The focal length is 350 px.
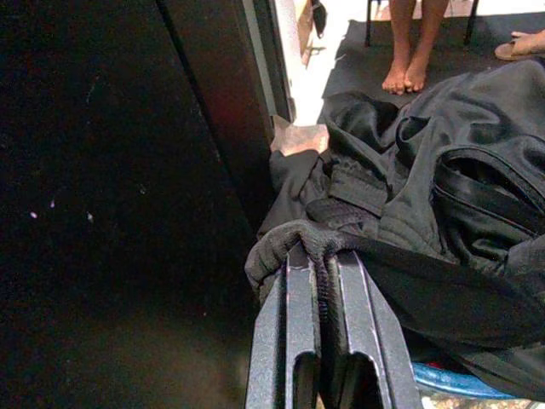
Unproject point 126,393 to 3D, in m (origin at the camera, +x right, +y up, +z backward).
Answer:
(-0.080, -0.101, -0.188)

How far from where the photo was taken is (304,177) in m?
0.348

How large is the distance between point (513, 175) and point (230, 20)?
0.254 metres

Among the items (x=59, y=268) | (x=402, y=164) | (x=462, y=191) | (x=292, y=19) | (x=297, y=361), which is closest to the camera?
(x=297, y=361)

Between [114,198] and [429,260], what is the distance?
0.140m

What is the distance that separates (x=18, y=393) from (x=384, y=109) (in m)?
0.345

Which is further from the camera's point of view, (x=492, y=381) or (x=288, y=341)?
(x=492, y=381)

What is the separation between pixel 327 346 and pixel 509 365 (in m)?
0.143

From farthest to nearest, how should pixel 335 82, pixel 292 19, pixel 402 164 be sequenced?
1. pixel 335 82
2. pixel 292 19
3. pixel 402 164

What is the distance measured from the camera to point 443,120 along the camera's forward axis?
1.012ft

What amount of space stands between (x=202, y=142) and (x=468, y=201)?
200 millimetres

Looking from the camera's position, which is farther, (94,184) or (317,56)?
(317,56)

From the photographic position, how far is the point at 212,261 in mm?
262

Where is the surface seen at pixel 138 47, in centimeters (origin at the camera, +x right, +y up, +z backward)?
(-6.8, 7.9, -17.2)

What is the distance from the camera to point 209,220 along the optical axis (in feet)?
0.827

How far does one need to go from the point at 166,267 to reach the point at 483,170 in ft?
0.791

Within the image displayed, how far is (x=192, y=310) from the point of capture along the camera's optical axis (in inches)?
9.60

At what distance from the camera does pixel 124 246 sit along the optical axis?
176 mm

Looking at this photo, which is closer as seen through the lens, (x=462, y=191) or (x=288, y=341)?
(x=288, y=341)

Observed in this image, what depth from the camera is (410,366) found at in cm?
5.9

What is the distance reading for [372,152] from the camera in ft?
1.033

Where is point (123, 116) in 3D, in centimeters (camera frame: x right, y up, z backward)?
(-7.3, 4.3, -16.7)

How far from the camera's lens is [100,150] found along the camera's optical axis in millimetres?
156
